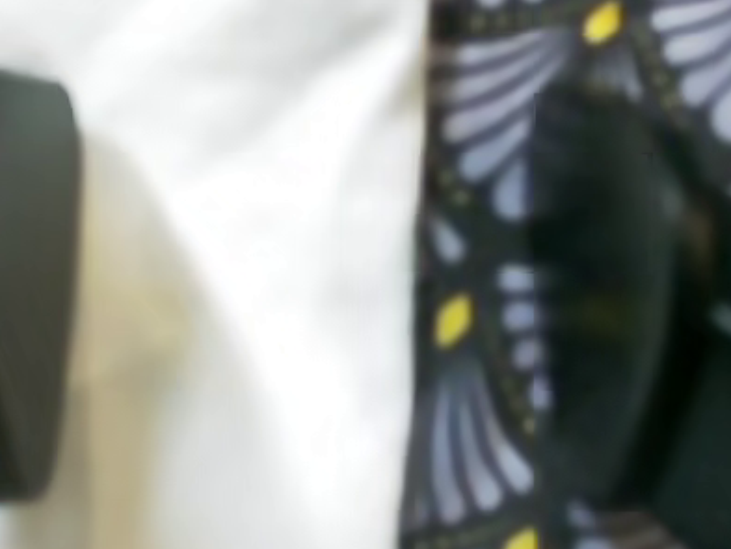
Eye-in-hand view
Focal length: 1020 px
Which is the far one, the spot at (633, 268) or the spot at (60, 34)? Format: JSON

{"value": "spot at (60, 34)"}

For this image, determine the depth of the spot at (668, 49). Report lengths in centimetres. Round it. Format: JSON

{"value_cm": 12}

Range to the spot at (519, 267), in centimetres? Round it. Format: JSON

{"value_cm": 12}

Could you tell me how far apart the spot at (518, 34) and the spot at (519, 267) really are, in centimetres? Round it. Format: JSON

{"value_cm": 3}

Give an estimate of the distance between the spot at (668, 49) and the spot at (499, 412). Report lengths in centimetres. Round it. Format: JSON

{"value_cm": 5}

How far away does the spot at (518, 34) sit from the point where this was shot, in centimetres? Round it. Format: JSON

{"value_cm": 12}

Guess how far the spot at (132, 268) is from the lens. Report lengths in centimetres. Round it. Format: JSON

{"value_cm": 11}

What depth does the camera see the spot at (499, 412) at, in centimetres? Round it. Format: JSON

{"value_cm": 12}

